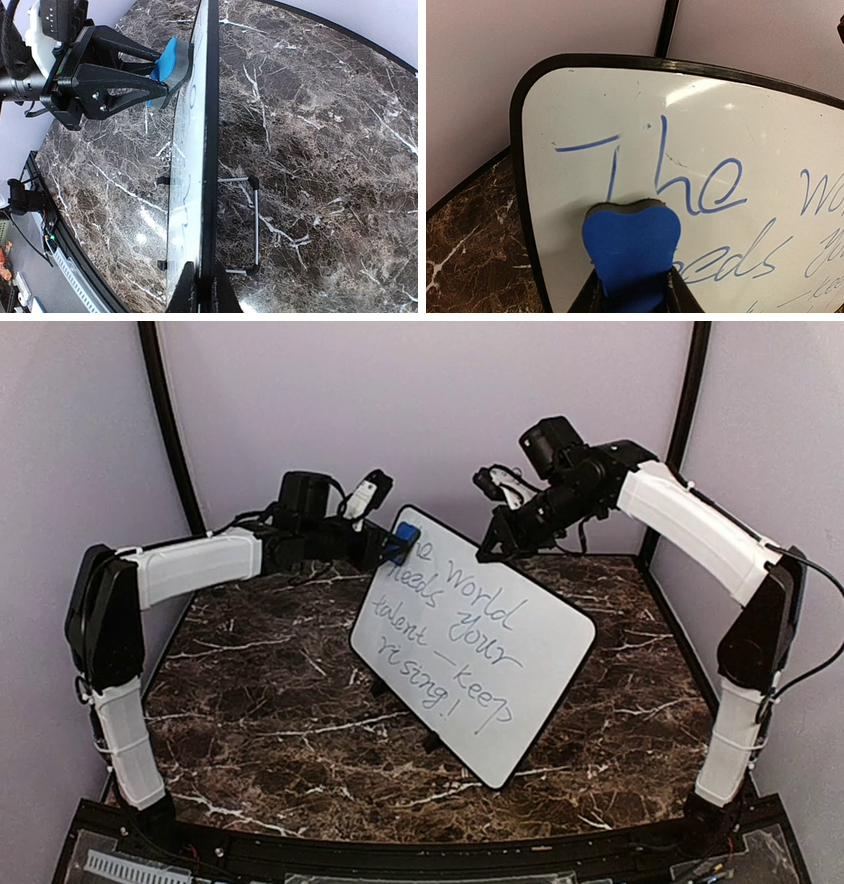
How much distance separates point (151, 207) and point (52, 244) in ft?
1.22

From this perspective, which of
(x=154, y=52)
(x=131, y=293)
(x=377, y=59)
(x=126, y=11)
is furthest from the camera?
(x=126, y=11)

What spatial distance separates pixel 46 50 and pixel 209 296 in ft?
0.66

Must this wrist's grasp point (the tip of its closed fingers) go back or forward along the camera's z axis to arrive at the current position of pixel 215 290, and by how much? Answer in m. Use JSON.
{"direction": "back", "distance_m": 0.024}

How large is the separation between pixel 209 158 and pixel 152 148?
1.147ft

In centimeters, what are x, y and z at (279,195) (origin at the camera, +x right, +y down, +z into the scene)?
(11.7, 5.8, 32.4)

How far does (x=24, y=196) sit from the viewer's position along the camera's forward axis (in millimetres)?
452

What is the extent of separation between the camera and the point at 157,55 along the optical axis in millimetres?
188

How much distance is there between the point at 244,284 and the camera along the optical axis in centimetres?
31.5

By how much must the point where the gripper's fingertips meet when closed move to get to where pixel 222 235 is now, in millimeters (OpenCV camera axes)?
(32, 74, 250)

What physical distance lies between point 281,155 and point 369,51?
26.6cm

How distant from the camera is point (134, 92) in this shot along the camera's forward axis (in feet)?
0.64

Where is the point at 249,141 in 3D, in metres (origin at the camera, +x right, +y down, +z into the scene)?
(0.075, -0.025, 0.357)

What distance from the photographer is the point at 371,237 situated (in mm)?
256

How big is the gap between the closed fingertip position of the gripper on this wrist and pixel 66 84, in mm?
167

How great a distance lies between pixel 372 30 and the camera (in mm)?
283

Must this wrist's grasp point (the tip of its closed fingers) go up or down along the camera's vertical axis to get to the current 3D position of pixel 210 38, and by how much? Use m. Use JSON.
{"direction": "up", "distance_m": 0.113}

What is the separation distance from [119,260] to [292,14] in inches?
24.36

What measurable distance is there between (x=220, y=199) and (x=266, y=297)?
180 mm

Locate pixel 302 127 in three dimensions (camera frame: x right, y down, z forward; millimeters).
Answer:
(158, -47, 329)

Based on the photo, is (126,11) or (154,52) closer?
(154,52)

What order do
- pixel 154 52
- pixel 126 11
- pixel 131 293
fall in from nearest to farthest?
pixel 154 52, pixel 131 293, pixel 126 11

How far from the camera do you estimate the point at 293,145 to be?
1.080 ft

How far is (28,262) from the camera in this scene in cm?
54.2

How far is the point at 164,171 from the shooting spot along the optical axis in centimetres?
40.5

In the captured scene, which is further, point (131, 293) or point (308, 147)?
point (131, 293)

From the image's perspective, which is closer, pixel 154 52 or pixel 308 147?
pixel 154 52
